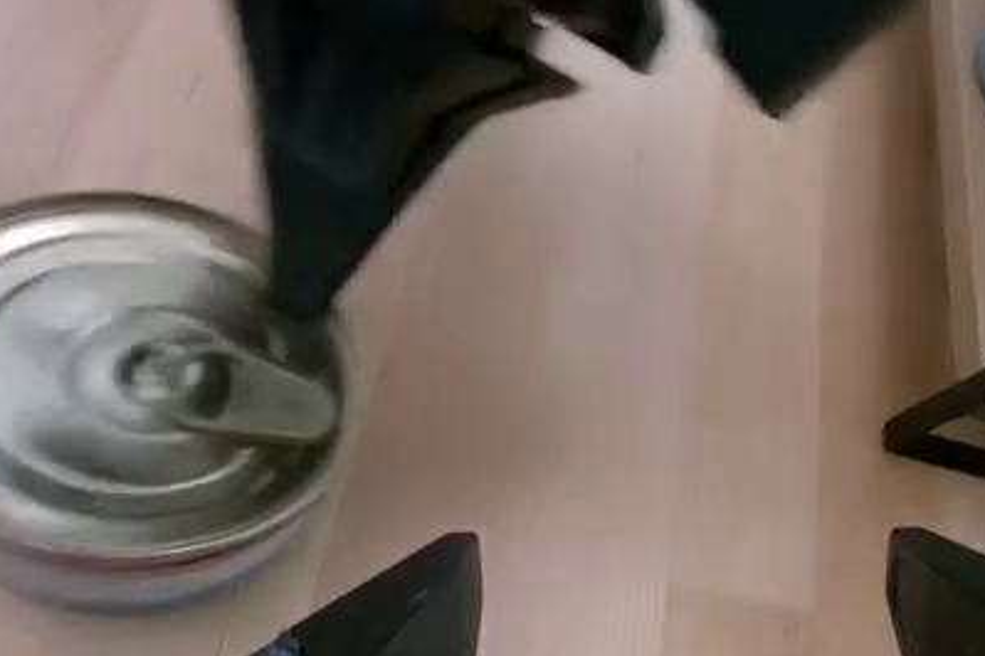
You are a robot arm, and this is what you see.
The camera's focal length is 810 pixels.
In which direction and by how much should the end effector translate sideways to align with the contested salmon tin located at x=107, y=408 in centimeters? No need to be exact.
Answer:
left 11
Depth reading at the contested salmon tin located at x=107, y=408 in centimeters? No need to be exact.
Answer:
16
